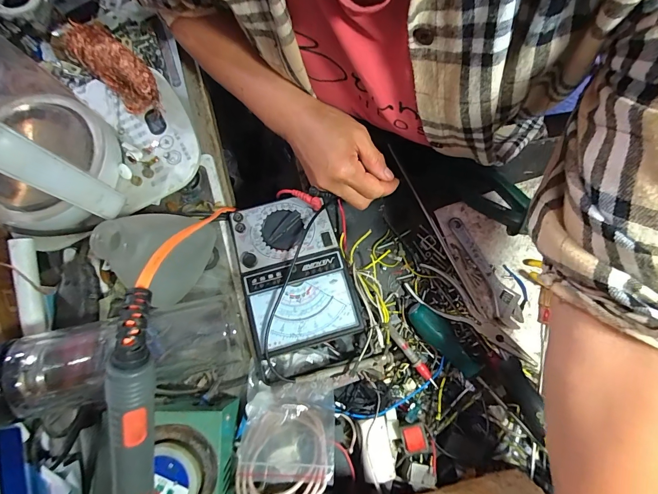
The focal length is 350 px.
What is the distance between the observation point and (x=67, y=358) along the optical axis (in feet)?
1.07

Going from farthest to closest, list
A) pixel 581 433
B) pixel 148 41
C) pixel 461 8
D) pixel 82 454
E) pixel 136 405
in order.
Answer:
pixel 148 41 → pixel 82 454 → pixel 581 433 → pixel 461 8 → pixel 136 405

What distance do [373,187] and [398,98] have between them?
8.9cm

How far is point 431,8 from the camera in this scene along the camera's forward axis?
0.20 m

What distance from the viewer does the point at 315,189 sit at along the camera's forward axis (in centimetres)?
37.6

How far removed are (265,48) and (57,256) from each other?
12.87 inches

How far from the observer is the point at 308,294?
364 millimetres

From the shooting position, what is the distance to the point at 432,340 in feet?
1.26

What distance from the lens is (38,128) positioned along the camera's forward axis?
1.149ft

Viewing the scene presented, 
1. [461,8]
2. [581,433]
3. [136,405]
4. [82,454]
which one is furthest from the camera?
[82,454]

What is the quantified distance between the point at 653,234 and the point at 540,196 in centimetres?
7.4

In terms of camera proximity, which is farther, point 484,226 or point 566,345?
point 484,226

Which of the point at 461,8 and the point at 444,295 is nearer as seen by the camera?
the point at 461,8

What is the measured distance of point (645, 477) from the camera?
7.79 inches

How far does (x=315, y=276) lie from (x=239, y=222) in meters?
0.11

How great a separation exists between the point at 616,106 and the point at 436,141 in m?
0.16

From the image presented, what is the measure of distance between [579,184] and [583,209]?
0.049ft

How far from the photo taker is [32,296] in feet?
1.17

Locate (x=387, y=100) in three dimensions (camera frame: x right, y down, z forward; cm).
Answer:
(5.0, -12.4, 29.7)

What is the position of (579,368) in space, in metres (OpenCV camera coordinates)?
(0.156, 0.076, 0.217)

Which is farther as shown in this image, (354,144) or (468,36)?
(354,144)

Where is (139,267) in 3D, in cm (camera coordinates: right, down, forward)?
(-16.2, 1.8, 29.8)

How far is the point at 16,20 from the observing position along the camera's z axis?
1.318 ft
